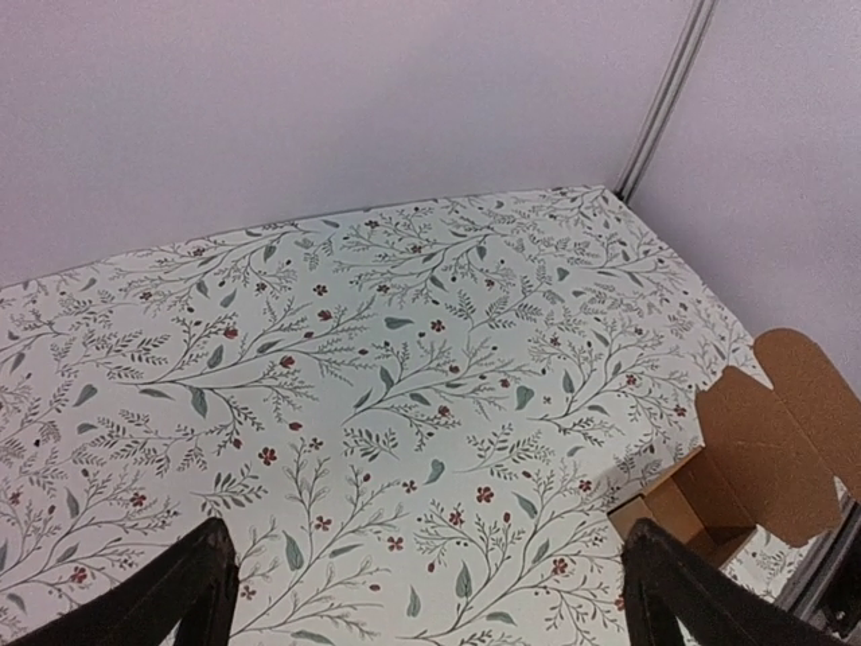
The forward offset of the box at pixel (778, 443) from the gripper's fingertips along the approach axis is 17.5 centimetres.
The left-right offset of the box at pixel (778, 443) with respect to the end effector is 30.8 centimetres to the right.
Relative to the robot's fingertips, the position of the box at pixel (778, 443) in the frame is higher.
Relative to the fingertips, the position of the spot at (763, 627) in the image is lower.
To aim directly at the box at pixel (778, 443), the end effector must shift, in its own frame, down.
